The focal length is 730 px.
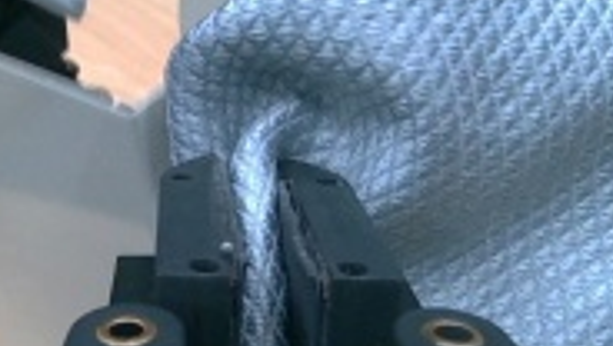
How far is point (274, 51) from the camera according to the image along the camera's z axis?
0.327 ft

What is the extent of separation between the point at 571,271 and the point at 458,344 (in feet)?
0.16

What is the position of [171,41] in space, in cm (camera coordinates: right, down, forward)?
(-8.7, -8.4, 45.7)

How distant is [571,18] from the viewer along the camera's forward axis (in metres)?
0.11

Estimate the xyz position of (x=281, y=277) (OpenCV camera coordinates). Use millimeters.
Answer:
(-3, 13, 91)

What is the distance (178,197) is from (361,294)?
2.8 centimetres

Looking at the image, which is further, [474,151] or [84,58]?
[84,58]

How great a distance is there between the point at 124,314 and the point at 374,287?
0.03 meters

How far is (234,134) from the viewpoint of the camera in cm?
10.6

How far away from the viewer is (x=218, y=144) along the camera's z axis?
10.6 cm

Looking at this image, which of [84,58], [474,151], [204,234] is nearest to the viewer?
[204,234]

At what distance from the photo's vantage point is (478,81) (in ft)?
0.34

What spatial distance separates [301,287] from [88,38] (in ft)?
1.39

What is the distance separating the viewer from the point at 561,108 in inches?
4.21

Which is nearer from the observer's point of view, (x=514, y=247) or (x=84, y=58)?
(x=514, y=247)

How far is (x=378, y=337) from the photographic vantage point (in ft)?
0.26

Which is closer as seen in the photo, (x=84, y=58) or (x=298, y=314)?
(x=298, y=314)

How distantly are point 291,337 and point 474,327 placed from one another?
0.073ft

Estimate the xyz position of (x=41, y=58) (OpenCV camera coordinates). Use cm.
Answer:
(-9.4, -4.1, 24.6)

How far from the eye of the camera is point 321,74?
10.1 cm

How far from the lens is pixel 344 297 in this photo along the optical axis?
77mm

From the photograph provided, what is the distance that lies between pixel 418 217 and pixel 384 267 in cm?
3.0

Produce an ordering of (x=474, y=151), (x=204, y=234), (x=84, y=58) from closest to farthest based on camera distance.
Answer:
(x=204, y=234)
(x=474, y=151)
(x=84, y=58)
